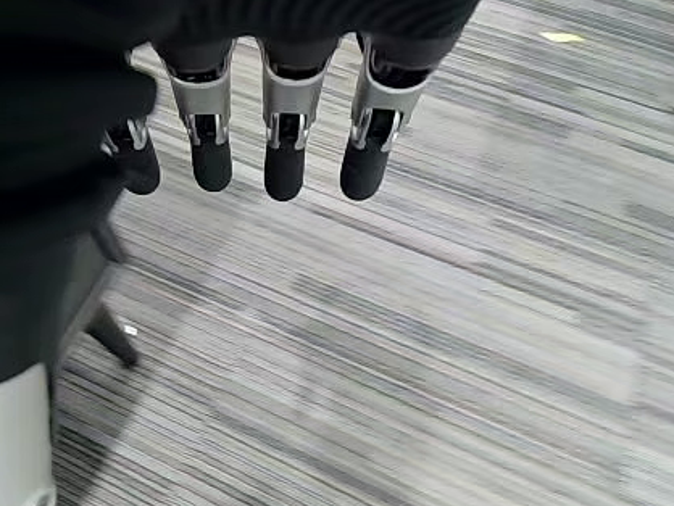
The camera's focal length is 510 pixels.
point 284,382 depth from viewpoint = 62.6 centimetres
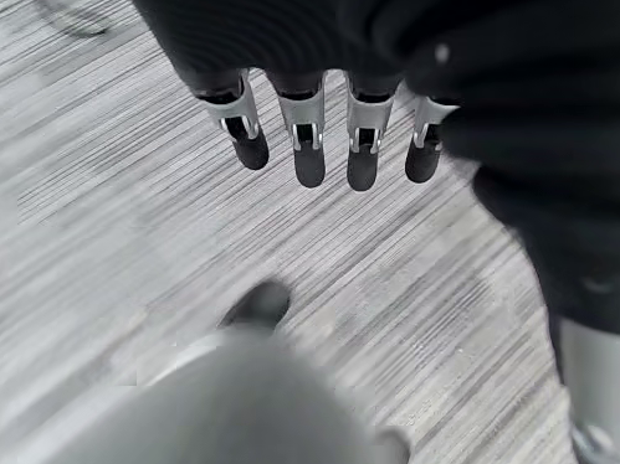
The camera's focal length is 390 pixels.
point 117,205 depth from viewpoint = 63.8 centimetres
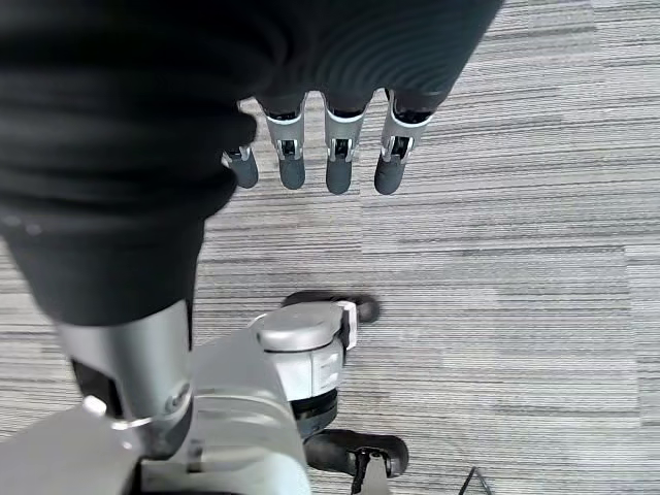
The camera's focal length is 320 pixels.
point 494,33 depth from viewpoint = 64.4 centimetres
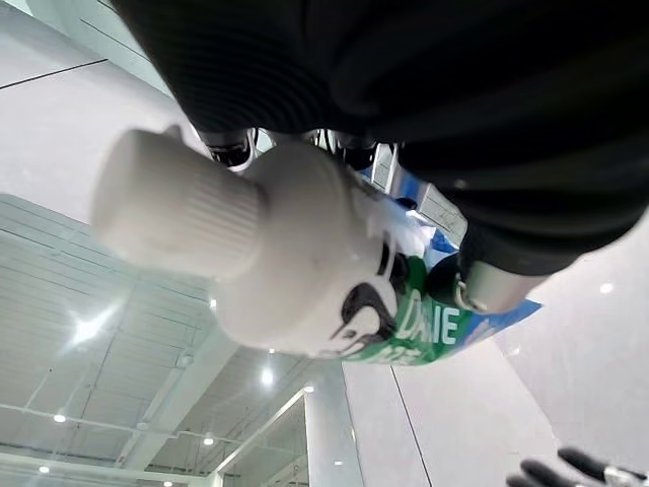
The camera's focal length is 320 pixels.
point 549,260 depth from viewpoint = 7.9 centimetres
